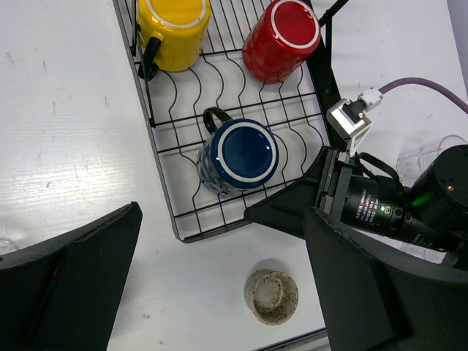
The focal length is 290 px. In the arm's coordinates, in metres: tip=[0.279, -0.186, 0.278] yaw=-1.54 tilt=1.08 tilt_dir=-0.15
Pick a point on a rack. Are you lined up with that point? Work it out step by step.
Rack: at (291, 107)
Spot straight below the gripper: (167, 218)
Offset right in the picture ≈ 0.189 m
Offset up in the picture ≈ 0.184 m
Picture right, in the arm's axes = (cos(yaw), sin(yaw)) = (cos(-1.54), sin(-1.54)) = (0.031, -1.000)
Picture up, in the arm's axes = (-sin(yaw), cos(yaw)) = (1.000, 0.031)
Move = offset right · picture right + offset up · picture up = 0.189 · (0.031, -1.000) + 0.184 · (1.000, 0.031) = (0.190, -0.183) m
Goal = tip + move = (0.279, -0.186) + (0.190, -0.183) = (0.469, -0.369) m
Length of the move = √(0.190² + (-0.183)²) = 0.264 m
Lined up (within 0.02 m)? 0.264 ≥ 0.02, so no
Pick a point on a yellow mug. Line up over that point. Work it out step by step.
Yellow mug: at (172, 25)
Spot straight below the gripper: (167, 218)
Offset right in the picture ≈ -0.017 m
Offset up in the picture ≈ 0.214 m
Picture right, in the arm's axes = (cos(yaw), sin(yaw)) = (cos(-1.54), sin(-1.54)) = (0.031, -1.000)
Picture up, in the arm's axes = (-sin(yaw), cos(yaw)) = (1.000, 0.031)
Move = offset right · picture right + offset up · picture up = -0.017 · (0.031, -1.000) + 0.214 · (1.000, 0.031) = (0.213, 0.024) m
Goal = tip + move = (0.279, -0.186) + (0.213, 0.024) = (0.492, -0.162) m
Length of the move = √(0.213² + 0.024²) = 0.214 m
Already lined up (within 0.02 m)? 0.214 ≥ 0.02, so no
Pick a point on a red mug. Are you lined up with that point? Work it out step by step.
Red mug: at (285, 36)
Spot straight below the gripper: (167, 218)
Offset right in the picture ≈ 0.123 m
Offset up in the picture ≈ 0.230 m
Picture right, in the arm's axes = (cos(yaw), sin(yaw)) = (cos(-1.54), sin(-1.54)) = (0.031, -1.000)
Picture up, in the arm's axes = (-sin(yaw), cos(yaw)) = (1.000, 0.031)
Move = offset right · picture right + offset up · picture up = 0.123 · (0.031, -1.000) + 0.230 · (1.000, 0.031) = (0.234, -0.116) m
Goal = tip + move = (0.279, -0.186) + (0.234, -0.116) = (0.513, -0.302) m
Length of the move = √(0.234² + (-0.116)²) = 0.261 m
Lined up (within 0.02 m)? 0.261 ≥ 0.02, so no
